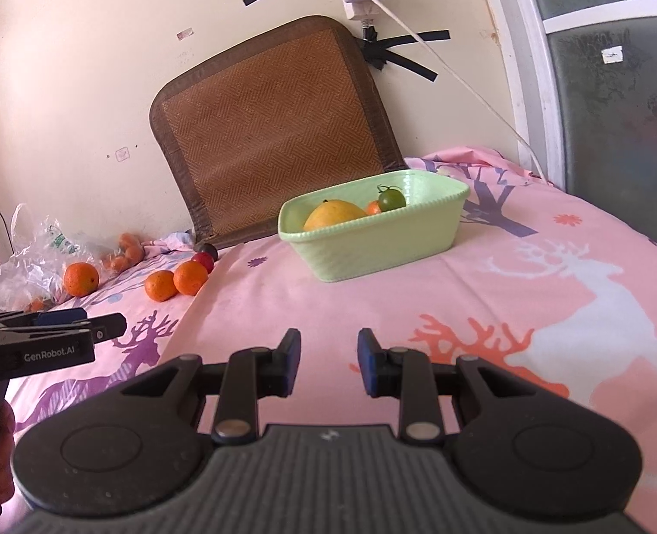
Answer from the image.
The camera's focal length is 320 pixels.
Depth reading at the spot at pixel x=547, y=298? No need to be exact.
18 centimeters.
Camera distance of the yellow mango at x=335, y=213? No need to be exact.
26 centimeters.
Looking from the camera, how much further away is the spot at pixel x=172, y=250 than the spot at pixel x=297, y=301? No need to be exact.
29 centimeters.
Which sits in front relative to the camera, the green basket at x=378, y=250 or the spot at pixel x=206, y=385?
The spot at pixel x=206, y=385.
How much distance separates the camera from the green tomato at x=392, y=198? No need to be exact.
30 centimeters.
